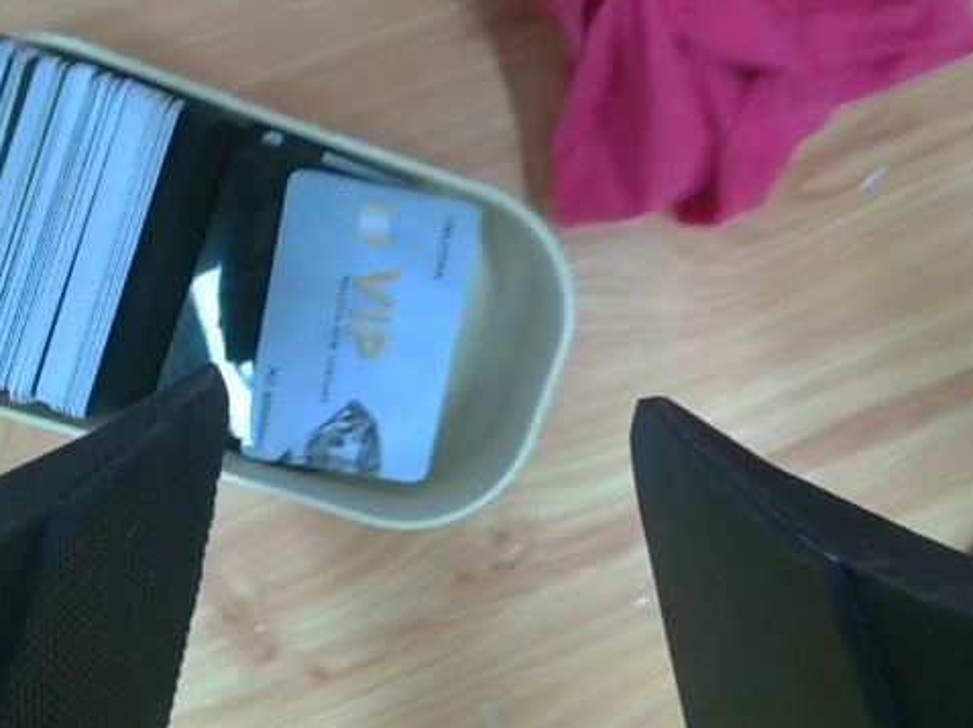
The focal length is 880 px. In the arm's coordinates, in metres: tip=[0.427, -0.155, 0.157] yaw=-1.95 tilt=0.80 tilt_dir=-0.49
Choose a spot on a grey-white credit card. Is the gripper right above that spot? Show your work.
Grey-white credit card: pixel (377, 240)
Where the gripper would land: (390, 317)
Gap right in the picture ≈ -0.005 m
Gap up in the picture ≈ 0.023 m
Picture right, in the arm's axes = (cos(yaw), sin(yaw)) = (cos(-1.95), sin(-1.95)) = (-0.370, -0.929)
Picture up, in the arm's axes = (-sin(yaw), cos(yaw)) = (0.929, -0.370)
Move = gap right × picture right + gap up × picture up = -0.005 × (-0.370, -0.929) + 0.023 × (0.929, -0.370) = (0.023, -0.004) m
New position = tip + move = (0.427, -0.155) + (0.023, -0.004) = (0.450, -0.159) m
Distance to move = √(0.023² + (-0.004)²) = 0.023 m
Lined up (within 0.02 m)? 0.023 ≥ 0.02, so no
